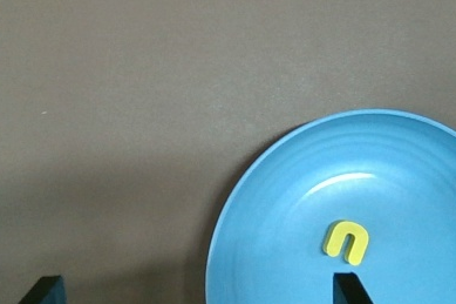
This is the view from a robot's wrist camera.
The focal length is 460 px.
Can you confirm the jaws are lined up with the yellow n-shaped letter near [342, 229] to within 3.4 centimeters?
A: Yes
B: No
B
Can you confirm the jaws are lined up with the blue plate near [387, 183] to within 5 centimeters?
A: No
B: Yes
A
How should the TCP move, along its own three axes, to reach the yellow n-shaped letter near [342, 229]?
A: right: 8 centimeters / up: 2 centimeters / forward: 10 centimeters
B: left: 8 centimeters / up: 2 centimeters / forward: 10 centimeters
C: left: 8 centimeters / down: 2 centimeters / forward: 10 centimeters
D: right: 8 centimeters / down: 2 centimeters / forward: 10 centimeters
D
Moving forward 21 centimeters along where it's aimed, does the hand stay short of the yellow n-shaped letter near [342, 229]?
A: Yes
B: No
B
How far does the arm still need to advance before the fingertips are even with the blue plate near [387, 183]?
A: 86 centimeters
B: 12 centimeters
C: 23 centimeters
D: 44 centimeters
B
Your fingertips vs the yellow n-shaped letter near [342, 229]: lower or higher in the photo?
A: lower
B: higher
A
